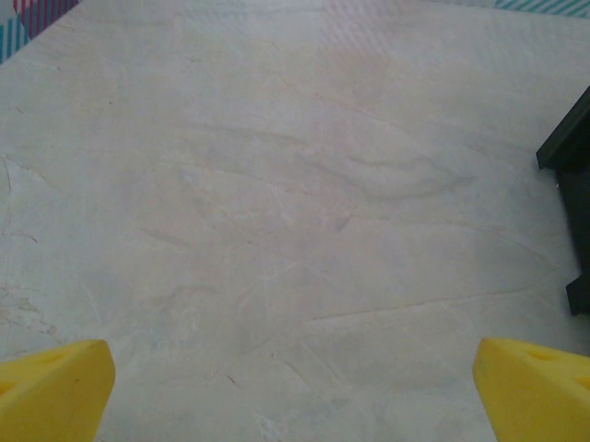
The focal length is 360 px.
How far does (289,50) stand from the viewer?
0.28 metres

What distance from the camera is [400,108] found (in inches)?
9.53

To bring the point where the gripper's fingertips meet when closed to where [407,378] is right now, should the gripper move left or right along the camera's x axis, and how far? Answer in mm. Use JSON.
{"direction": "right", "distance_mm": 45}

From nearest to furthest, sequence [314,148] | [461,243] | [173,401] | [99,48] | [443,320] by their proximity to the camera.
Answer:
1. [173,401]
2. [443,320]
3. [461,243]
4. [314,148]
5. [99,48]

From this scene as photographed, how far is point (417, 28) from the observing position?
12.37 inches

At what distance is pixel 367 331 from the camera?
0.15 metres

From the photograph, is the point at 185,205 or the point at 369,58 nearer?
the point at 185,205

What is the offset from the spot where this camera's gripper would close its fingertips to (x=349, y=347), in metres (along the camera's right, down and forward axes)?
(0.023, 0.015, 0.053)

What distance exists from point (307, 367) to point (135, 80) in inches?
8.81

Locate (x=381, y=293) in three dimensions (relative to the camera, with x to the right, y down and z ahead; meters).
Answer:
(0.041, 0.032, 0.160)

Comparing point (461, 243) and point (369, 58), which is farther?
point (369, 58)

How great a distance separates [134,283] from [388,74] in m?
0.23

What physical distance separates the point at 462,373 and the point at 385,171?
0.11 m

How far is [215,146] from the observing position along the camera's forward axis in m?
0.21

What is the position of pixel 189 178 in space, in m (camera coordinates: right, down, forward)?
(-0.055, -0.024, 0.198)

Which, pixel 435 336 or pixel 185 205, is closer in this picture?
pixel 435 336

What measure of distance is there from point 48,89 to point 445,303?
10.90 inches

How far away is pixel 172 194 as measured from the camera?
0.625ft

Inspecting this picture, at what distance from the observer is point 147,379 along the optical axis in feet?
0.45

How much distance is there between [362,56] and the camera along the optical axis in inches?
11.05

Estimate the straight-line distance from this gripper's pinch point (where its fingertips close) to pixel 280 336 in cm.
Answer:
5.6

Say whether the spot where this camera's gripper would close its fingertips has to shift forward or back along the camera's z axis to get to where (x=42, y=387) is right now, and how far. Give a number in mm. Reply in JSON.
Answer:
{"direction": "back", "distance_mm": 24}

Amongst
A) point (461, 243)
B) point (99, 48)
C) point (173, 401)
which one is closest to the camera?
point (173, 401)

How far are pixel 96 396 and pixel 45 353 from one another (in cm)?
1.6

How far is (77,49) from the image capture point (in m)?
0.28

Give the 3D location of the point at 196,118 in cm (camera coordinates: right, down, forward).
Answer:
(-5.9, -6.6, 22.9)

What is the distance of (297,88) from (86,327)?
19.3cm
